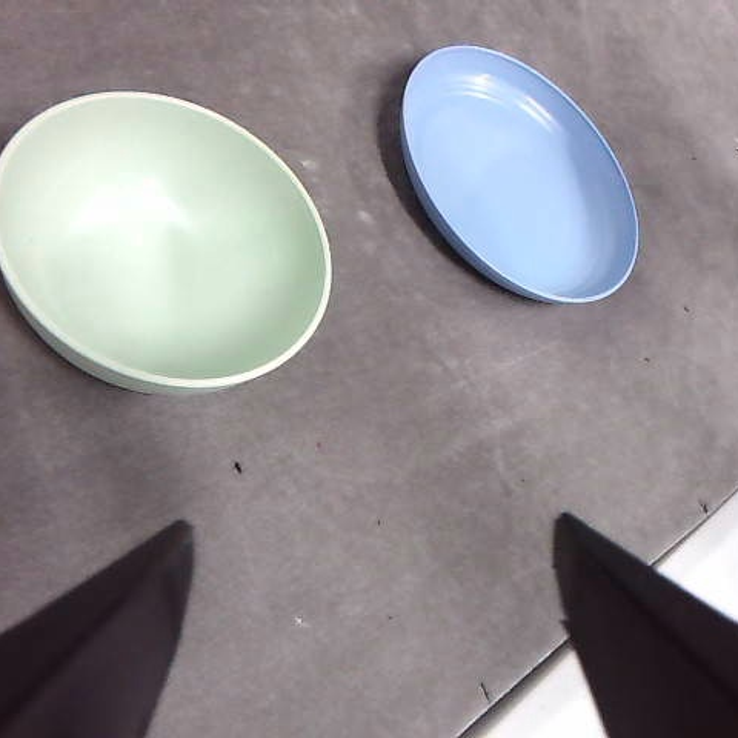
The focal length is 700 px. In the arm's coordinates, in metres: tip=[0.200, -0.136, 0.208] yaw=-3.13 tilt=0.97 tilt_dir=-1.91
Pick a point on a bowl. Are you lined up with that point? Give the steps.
Bowl: pixel (157, 237)
Where the gripper would land if lowered straight down: (163, 670)
Gap right in the picture ≈ -0.035 m
Gap up in the picture ≈ 0.185 m
Picture right, in the arm's axes = (cos(yaw), sin(yaw)) = (cos(-3.13), sin(-3.13)) = (-1.000, -0.012)
Picture up, in the arm's axes = (-sin(yaw), cos(yaw)) = (0.012, -1.000)
Move = gap right × picture right + gap up × picture up = -0.035 × (-1.000, -0.012) + 0.185 × (0.012, -1.000) = (0.037, -0.185) m
Goal = tip + move = (0.200, -0.136) + (0.037, -0.185) = (0.237, -0.321) m
Distance to move = √(0.037² + (-0.185)²) = 0.189 m
Lined up (within 0.02 m)? 0.189 ≥ 0.02, so no
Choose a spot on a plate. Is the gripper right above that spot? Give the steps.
Plate: pixel (518, 171)
Where the gripper would land if lowered straight down: (163, 670)
Gap right in the picture ≈ 0.197 m
Gap up in the picture ≈ 0.338 m
Picture right, in the arm's axes = (cos(yaw), sin(yaw)) = (cos(-3.13), sin(-3.13)) = (-1.000, -0.012)
Picture up, in the arm's axes = (-sin(yaw), cos(yaw)) = (0.012, -1.000)
Move = gap right × picture right + gap up × picture up = 0.197 × (-1.000, -0.012) + 0.338 × (0.012, -1.000) = (-0.193, -0.340) m
Goal = tip + move = (0.200, -0.136) + (-0.193, -0.340) = (0.007, -0.476) m
Distance to move = √((-0.193)² + (-0.340)²) = 0.391 m
Lined up (within 0.02 m)? 0.391 ≥ 0.02, so no
